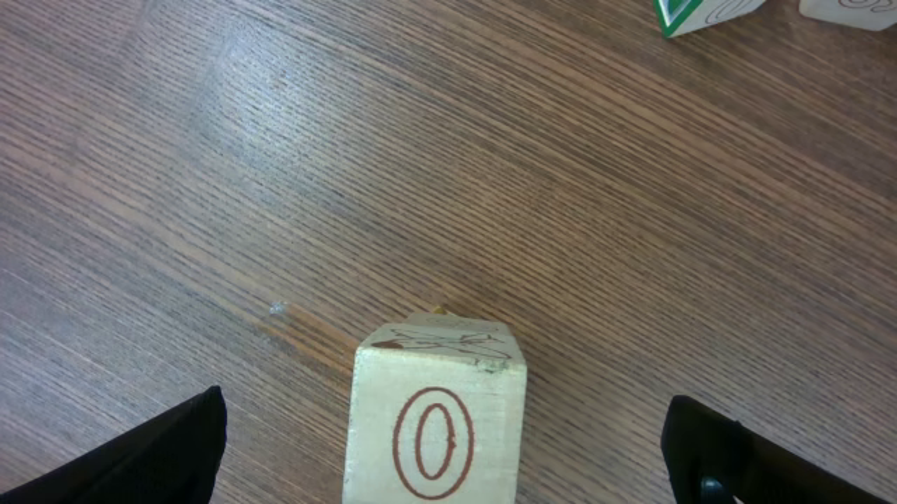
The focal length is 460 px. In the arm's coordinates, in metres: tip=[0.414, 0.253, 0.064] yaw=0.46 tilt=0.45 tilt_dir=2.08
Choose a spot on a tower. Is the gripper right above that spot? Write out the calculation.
Tower: pixel (437, 426)
Spot straight below the gripper: (443, 417)
Gap right in the picture ~ -0.001 m
Gap up in the picture ~ 0.003 m
Picture right, in the arm's axes = (cos(yaw), sin(yaw)) = (cos(0.46), sin(0.46)) = (0.896, 0.444)
Picture up, in the arm's axes = (-sin(yaw), cos(yaw)) = (-0.444, 0.896)
Move = gap right * picture right + gap up * picture up = -0.001 * (0.896, 0.444) + 0.003 * (-0.444, 0.896) = (-0.002, 0.002) m
New position = tip + move = (0.414, 0.253) + (-0.002, 0.002) = (0.412, 0.255) m
Length of the move = sqrt((-0.002)**2 + 0.002**2) = 0.003 m
Lined up (within 0.02 m)? 0.003 < 0.02, so yes
